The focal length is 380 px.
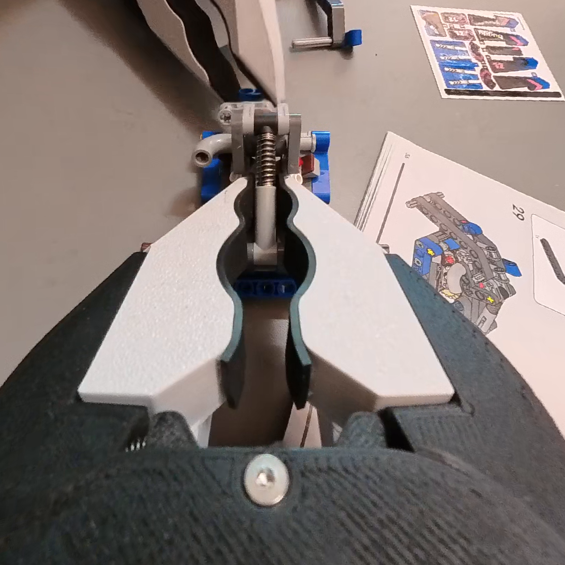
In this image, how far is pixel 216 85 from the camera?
15.3cm

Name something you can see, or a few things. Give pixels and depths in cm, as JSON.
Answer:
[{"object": "grey table", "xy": [58, 153], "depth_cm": 16.1}, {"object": "grey-and-blue lego assembly", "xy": [261, 149], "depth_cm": 12.4}, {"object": "open instruction booklet", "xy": [499, 276], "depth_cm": 17.2}, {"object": "sticker sheet", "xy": [485, 53], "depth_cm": 22.9}]

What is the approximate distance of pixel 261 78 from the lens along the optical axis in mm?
143

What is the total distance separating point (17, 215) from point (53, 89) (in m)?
0.07

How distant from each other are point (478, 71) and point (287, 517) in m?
0.27

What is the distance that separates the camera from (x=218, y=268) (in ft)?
0.29

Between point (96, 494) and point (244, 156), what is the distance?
109mm

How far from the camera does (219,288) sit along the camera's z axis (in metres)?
0.09

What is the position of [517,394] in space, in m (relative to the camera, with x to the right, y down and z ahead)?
(0.039, 0.017, 0.070)

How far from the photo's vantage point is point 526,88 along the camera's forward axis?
0.23 metres

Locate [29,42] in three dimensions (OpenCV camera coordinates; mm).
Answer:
(-132, -124, 172)

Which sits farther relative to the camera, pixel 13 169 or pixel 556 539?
pixel 13 169

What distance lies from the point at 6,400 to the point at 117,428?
0.02 metres

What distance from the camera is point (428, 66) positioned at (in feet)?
0.71

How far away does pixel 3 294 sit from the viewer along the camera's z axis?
14.5 cm

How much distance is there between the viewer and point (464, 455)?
2.47 inches
